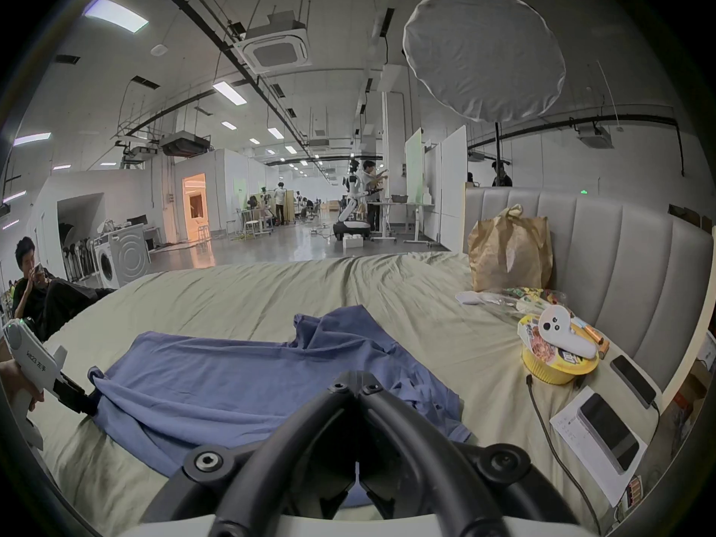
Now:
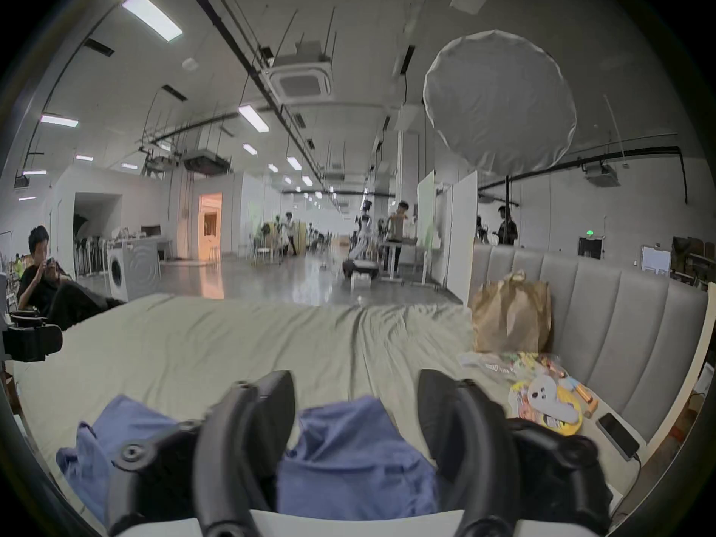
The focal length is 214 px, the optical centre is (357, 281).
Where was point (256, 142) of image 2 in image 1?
[234, 117]
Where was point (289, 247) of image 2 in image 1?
[278, 216]
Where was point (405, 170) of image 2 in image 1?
[391, 130]
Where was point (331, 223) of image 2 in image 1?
[319, 190]
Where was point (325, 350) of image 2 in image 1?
[315, 298]
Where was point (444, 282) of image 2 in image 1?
[437, 238]
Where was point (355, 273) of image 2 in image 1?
[346, 235]
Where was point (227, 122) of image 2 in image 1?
[202, 101]
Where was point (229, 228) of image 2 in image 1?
[215, 206]
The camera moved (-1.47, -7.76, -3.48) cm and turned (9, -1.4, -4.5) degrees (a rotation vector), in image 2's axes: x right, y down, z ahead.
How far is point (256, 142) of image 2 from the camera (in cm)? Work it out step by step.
Same point in image 1: (234, 117)
Lens distortion: too large to triangulate
Estimated depth ≈ 576.0 cm
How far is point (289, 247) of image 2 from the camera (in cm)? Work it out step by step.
Same point in image 1: (278, 216)
Lens distortion: small
Corrected for the turn = (278, 216) rotated by (-9, 1.4, 4.5) degrees = (290, 246)
Shift in x = 290 - 289 = 1 px, too small to triangulate
Estimated depth ≈ 677.6 cm
